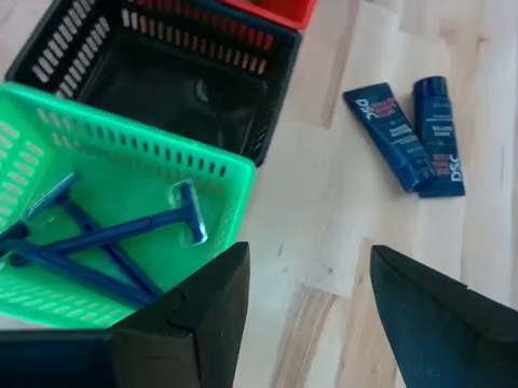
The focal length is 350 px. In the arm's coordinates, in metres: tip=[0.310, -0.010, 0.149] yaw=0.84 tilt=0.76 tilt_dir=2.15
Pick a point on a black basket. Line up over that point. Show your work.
Black basket: at (179, 64)
Spot straight below the gripper: (245, 302)
Gap right in the picture ≈ -0.062 m
Gap up in the picture ≈ 0.183 m
Picture right, in the arm's axes = (cos(yaw), sin(yaw)) = (cos(0.84), sin(0.84)) = (0.667, 0.745)
Picture up, in the arm's axes = (-sin(yaw), cos(yaw)) = (-0.745, 0.667)
Move = gap right × picture right + gap up × picture up = -0.062 × (0.667, 0.745) + 0.183 × (-0.745, 0.667) = (-0.178, 0.076) m
Target = tip + move = (0.310, -0.010) + (-0.178, 0.076) = (0.132, 0.066) m
Length of the move = √((-0.178)² + 0.076²) = 0.194 m
Already lined up (within 0.02 m)? 0.194 ≥ 0.02, so no
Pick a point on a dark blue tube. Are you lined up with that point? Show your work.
Dark blue tube: at (370, 100)
Spot straight below the gripper: (245, 302)
Gap right in the picture ≈ 0.101 m
Gap up in the picture ≈ 0.168 m
Picture right, in the arm's axes = (cos(yaw), sin(yaw)) = (cos(0.84), sin(0.84)) = (0.667, 0.745)
Picture up, in the arm's axes = (-sin(yaw), cos(yaw)) = (-0.745, 0.667)
Move = gap right × picture right + gap up × picture up = 0.101 × (0.667, 0.745) + 0.168 × (-0.745, 0.667) = (-0.058, 0.187) m
Target = tip + move = (0.310, -0.010) + (-0.058, 0.187) = (0.252, 0.177) m
Length of the move = √((-0.058)² + 0.187²) = 0.196 m
Lined up (within 0.02 m)? 0.196 ≥ 0.02, so no
